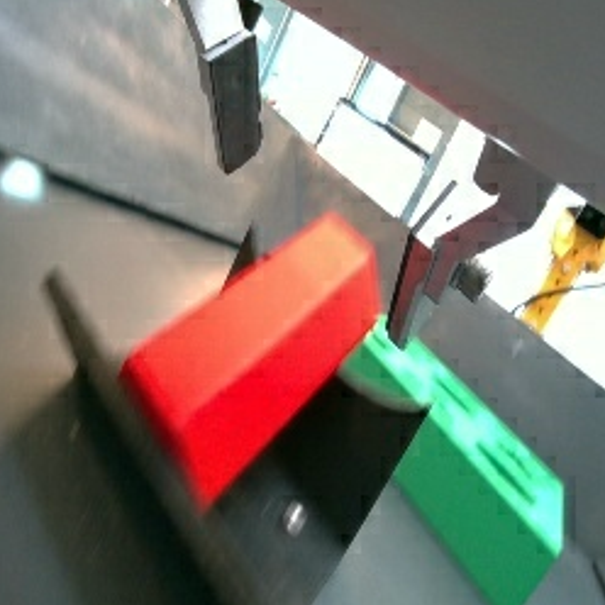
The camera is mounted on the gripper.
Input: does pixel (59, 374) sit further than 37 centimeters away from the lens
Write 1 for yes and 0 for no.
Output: 0
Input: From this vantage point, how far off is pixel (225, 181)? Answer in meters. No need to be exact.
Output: 0.49 meters.
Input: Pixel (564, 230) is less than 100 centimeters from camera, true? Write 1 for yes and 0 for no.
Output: 1
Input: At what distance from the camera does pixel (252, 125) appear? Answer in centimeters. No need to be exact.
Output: 16 centimeters.
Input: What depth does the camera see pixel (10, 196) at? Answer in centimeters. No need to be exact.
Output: 24 centimeters.
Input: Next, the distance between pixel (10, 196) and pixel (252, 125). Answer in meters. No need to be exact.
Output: 0.18 meters.
